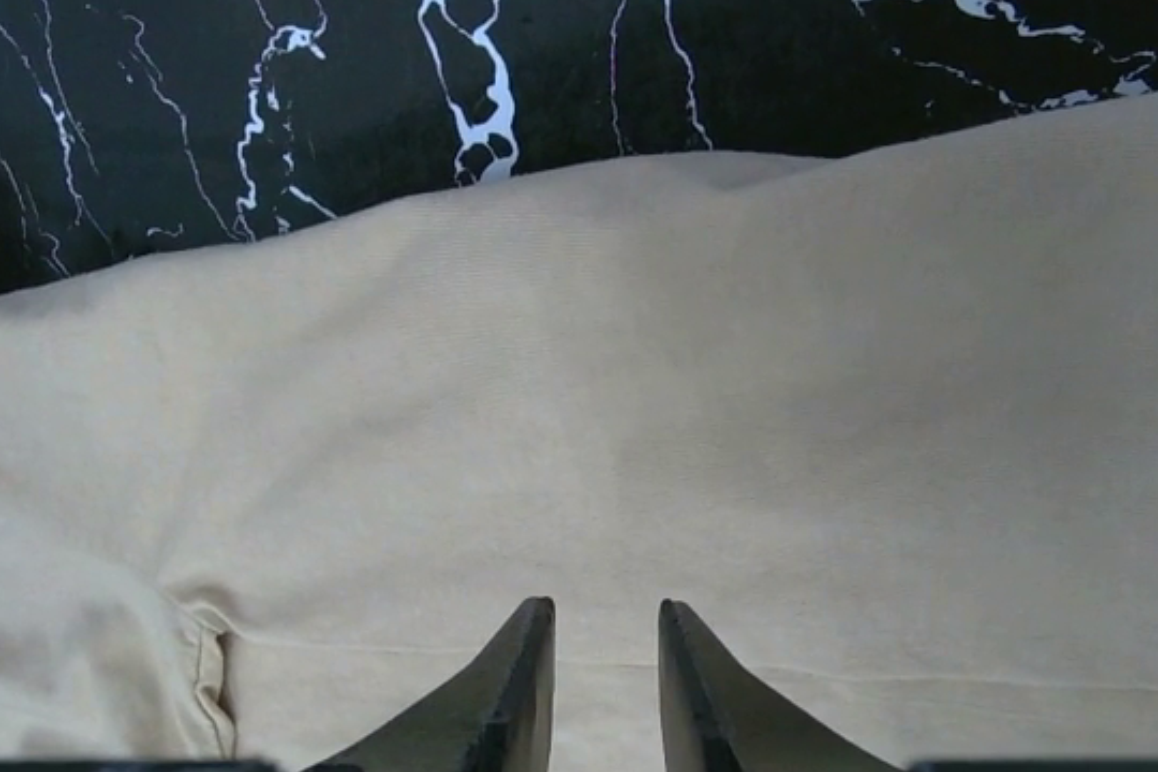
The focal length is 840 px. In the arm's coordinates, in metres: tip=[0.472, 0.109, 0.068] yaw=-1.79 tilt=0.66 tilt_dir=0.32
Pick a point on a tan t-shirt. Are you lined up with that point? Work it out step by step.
Tan t-shirt: pixel (777, 374)
Going straight down, the gripper lands at: (691, 527)
Offset right in the image ≈ 0.018 m
Offset up in the image ≈ 0.037 m
Image right, in the arm's axes = (cos(yaw), sin(yaw)) = (cos(-1.79), sin(-1.79)) = (-0.217, -0.976)
Image up, in the arm's axes = (-sin(yaw), cos(yaw)) = (0.976, -0.217)
Move = offset right × image right + offset up × image up = 0.018 × (-0.217, -0.976) + 0.037 × (0.976, -0.217) = (0.032, -0.026) m
Goal = tip + move = (0.472, 0.109) + (0.032, -0.026) = (0.504, 0.083) m
Length of the move = √(0.032² + (-0.026)²) = 0.041 m
Lined up (within 0.02 m)? 0.041 ≥ 0.02, so no
